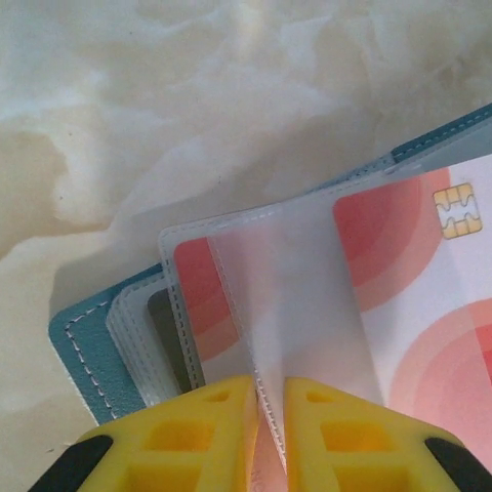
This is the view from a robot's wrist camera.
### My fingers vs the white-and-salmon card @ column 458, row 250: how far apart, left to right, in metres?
0.043 meters to the right to line up with the white-and-salmon card @ column 458, row 250.

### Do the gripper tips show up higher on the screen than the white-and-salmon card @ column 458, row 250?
No.

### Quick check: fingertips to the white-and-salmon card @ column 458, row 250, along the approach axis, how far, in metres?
0.012 meters in the pointing direction.

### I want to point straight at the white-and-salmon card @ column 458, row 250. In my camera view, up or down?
Up, toward the white-and-salmon card @ column 458, row 250.

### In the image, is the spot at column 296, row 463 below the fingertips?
Yes.

